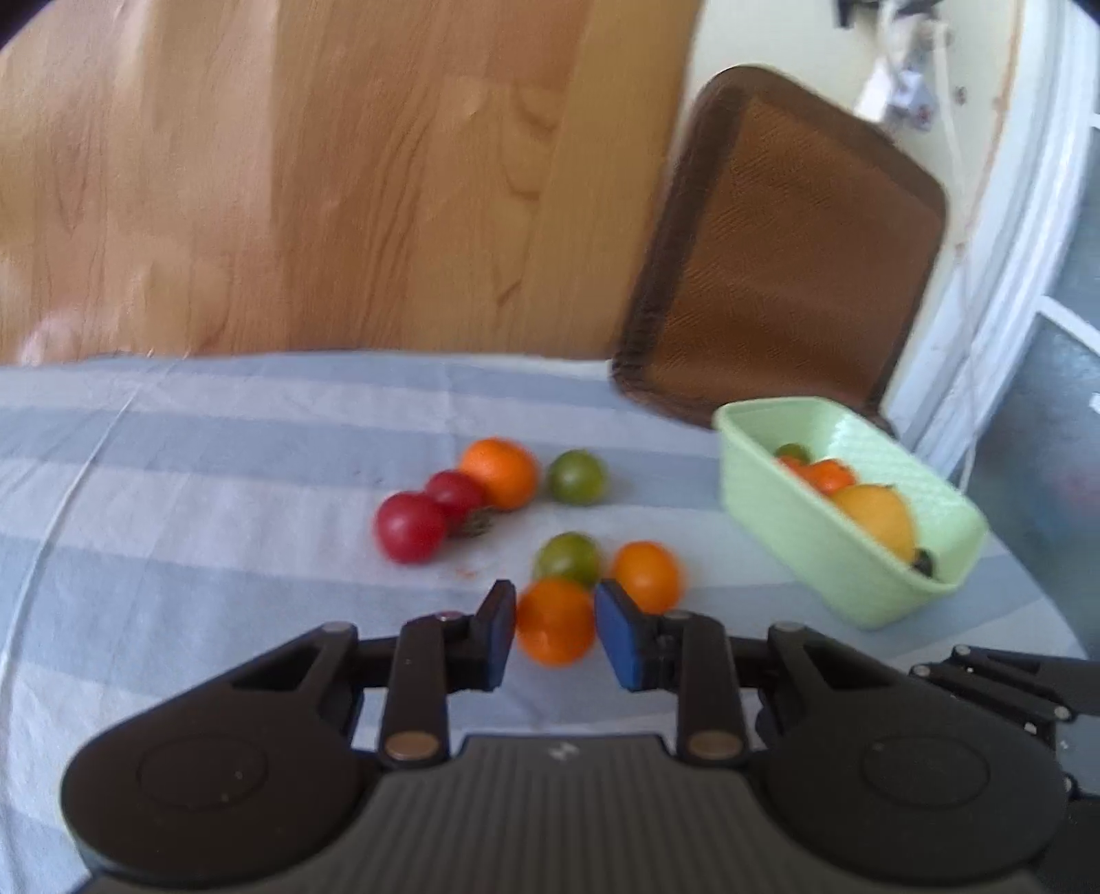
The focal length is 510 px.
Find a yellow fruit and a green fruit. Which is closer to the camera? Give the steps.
Yellow fruit: at (876, 507), depth ≈ 22.7 cm
Green fruit: at (575, 476), depth ≈ 25.8 cm
Comparison: 22.7 < 25.8
Closer to the camera: yellow fruit
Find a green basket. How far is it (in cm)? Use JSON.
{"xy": [857, 575], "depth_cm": 22.1}
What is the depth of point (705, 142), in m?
0.318
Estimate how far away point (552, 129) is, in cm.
31.1
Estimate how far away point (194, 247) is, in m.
0.282
